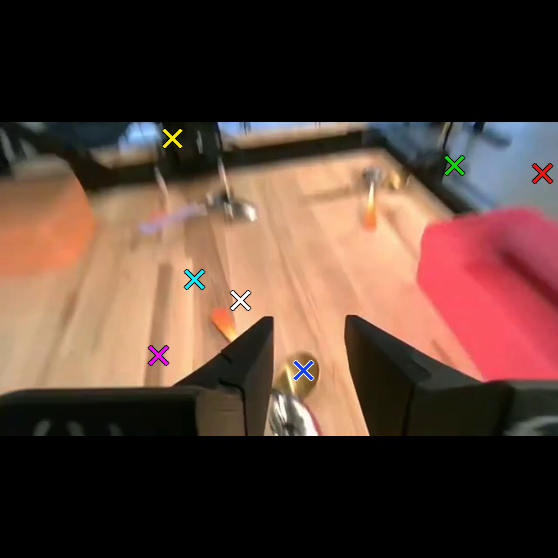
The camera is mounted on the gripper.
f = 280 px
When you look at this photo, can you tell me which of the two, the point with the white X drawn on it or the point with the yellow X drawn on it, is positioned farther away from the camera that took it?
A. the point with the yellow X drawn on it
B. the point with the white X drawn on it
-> A
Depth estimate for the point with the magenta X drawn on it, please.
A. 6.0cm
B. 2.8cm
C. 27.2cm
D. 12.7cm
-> C
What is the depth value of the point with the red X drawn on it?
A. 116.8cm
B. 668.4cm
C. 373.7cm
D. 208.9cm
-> D
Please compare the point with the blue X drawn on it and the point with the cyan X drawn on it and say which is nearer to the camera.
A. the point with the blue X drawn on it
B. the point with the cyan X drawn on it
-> A
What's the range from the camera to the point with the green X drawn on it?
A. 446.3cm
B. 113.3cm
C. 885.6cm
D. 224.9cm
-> D
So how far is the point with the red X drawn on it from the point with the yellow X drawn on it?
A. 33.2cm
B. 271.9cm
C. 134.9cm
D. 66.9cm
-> B
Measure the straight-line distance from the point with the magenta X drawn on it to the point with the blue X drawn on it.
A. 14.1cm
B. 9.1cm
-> A
